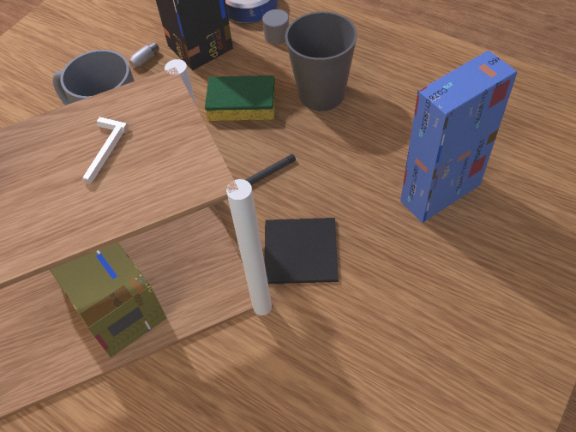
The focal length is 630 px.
(1) distance from camera to the cylinder at [275, 26]? No need to be exact.
Solution: 89 centimeters.
(2) distance from camera to the tile at [301, 250]? No need to be exact.
Solution: 71 centimeters.
(3) distance from camera to point [298, 55]? No need to be exact.
Solution: 75 centimeters.
(4) distance from camera to point [376, 96]? No need to be exact.
Solution: 84 centimeters.
(5) distance from camera to the box at [111, 297]? No need to be exact.
Solution: 61 centimeters.
(6) distance from camera to point [141, 268]? No need to be exact.
Solution: 71 centimeters.
(7) Measured from the camera, is point [70, 267] farther than point [159, 231]?
Solution: No.
(8) When you look at this picture and think about how far things are from the camera, which would you say is nearer, point [399, 389] or point [254, 225]?
Solution: Point [254, 225].
